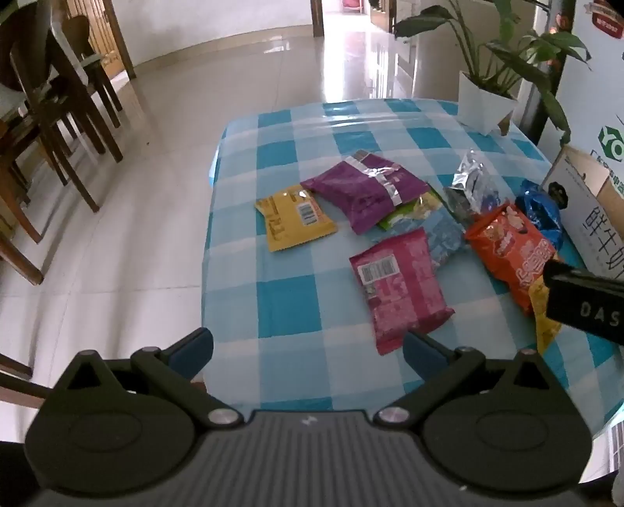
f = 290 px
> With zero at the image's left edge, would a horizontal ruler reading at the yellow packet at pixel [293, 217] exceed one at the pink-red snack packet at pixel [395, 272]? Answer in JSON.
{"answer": "no"}
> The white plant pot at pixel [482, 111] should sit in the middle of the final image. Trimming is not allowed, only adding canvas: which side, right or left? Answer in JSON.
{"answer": "right"}
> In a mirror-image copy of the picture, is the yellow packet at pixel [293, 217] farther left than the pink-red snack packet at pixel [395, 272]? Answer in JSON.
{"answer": "no"}
